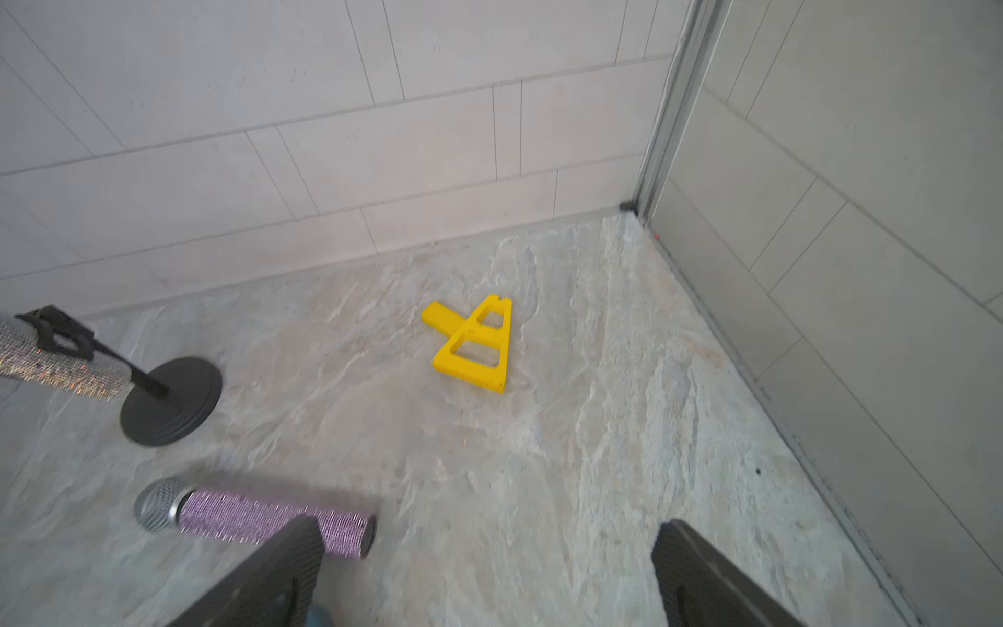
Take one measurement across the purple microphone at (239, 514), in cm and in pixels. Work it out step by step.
Real size ≈ 26.9 cm
Edges: (135, 501), (374, 532)
Apparent size = √((374 - 135)² + (532 - 501)²) = 241 px
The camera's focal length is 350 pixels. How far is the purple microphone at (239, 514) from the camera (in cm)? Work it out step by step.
Depth = focal length × real size / apparent size = 350 × 26.9 / 241 = 39.1 cm
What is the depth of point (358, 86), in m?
0.43
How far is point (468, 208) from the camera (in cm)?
58.0
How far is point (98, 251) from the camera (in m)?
0.51
